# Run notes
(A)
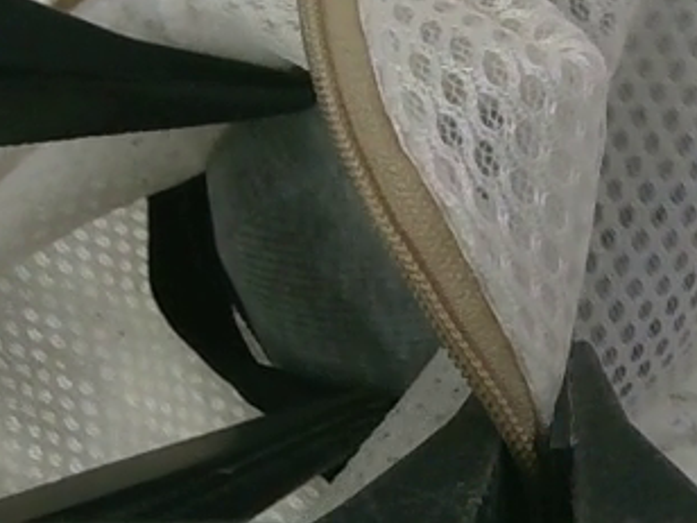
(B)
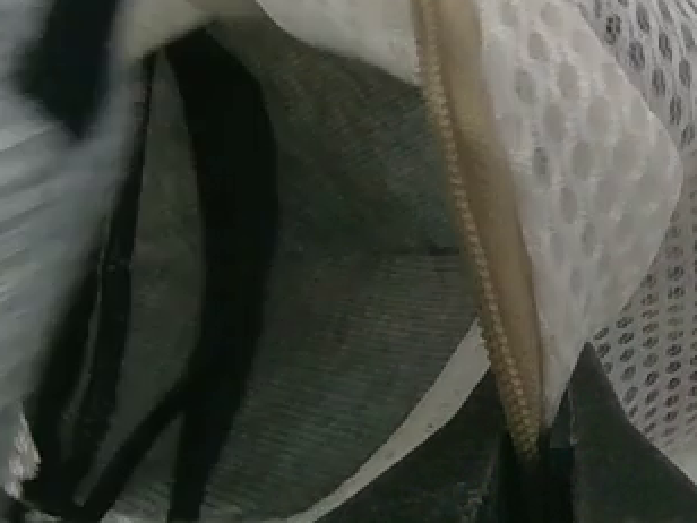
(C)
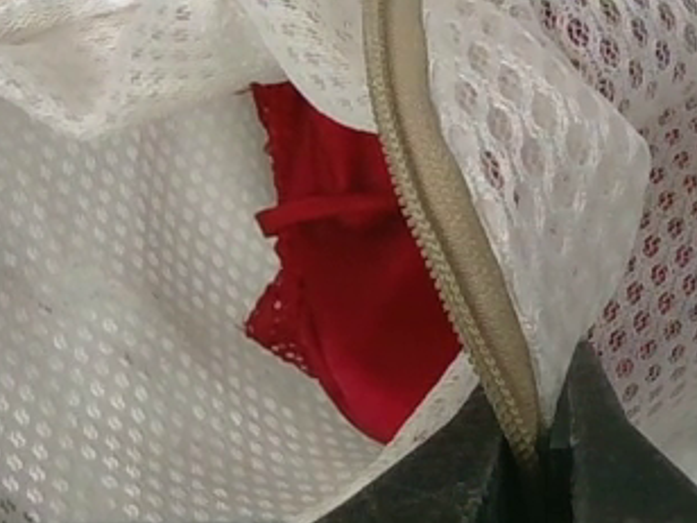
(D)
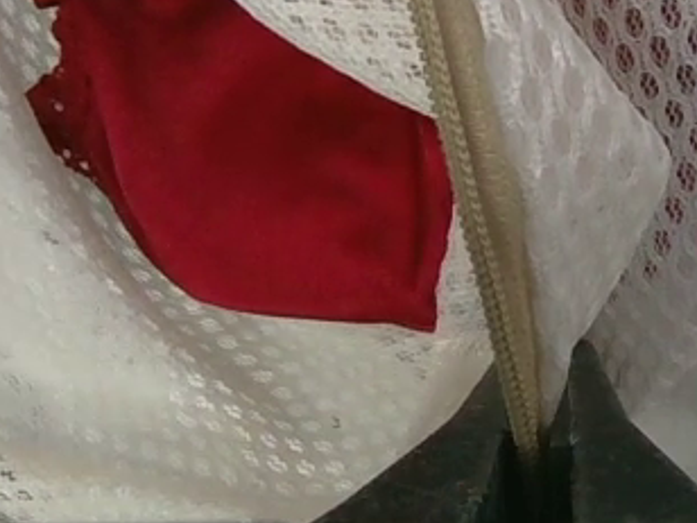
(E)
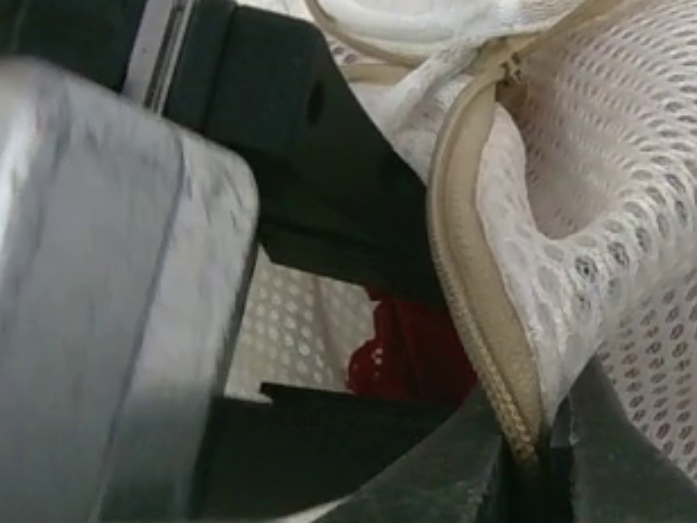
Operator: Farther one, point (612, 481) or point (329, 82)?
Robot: point (329, 82)
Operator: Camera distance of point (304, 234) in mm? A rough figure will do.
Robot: 168 mm
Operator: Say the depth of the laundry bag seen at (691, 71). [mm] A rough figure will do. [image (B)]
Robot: 139 mm
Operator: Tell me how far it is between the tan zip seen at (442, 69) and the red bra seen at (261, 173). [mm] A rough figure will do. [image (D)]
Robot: 86 mm
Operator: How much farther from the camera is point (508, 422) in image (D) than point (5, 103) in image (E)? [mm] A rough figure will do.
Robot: 26 mm
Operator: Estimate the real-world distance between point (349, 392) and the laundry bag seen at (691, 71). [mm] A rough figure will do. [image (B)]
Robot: 104 mm
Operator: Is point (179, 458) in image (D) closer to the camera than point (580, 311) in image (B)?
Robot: no
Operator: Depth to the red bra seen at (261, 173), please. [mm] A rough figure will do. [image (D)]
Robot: 197 mm
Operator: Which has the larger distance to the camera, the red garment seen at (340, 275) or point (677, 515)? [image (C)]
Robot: the red garment seen at (340, 275)
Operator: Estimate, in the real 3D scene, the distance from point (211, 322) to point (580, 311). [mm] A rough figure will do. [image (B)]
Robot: 118 mm
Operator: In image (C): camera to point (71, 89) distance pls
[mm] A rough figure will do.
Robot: 185 mm
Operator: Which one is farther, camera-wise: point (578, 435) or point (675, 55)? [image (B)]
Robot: point (675, 55)
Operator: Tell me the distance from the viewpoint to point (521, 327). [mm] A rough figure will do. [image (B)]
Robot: 112 mm
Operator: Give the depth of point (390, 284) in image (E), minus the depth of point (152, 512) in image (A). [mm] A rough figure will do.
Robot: 46 mm
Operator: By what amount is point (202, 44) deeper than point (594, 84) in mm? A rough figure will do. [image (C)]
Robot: 35 mm
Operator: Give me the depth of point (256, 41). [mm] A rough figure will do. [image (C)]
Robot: 166 mm
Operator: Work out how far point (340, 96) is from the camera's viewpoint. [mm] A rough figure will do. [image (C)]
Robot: 147 mm
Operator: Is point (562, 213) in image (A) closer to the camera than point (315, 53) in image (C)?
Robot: yes
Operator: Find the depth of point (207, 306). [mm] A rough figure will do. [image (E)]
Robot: 96 mm
